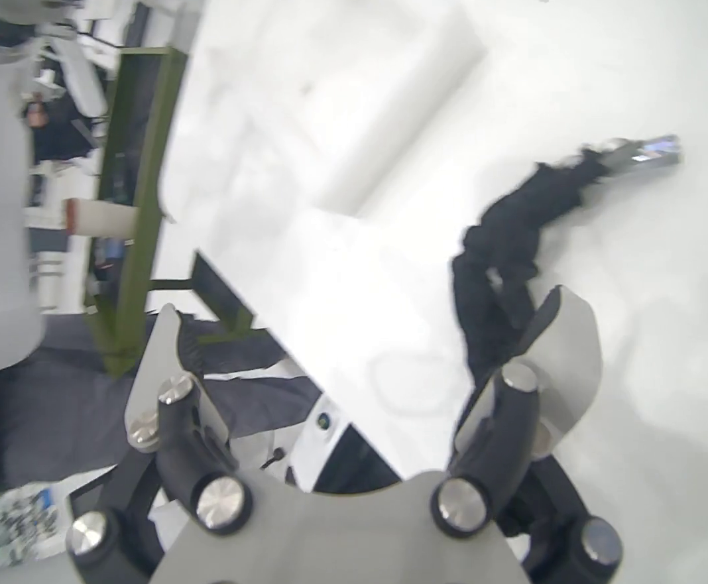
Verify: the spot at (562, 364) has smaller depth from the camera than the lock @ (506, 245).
yes
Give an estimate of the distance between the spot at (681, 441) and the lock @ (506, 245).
Somewhere around 13.7 cm.
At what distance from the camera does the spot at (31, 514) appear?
It's roughly 217.9 cm from the lens.
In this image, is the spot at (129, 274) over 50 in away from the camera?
no
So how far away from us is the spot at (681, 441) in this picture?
Looks like 15.7 cm.
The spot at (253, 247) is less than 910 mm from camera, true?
yes
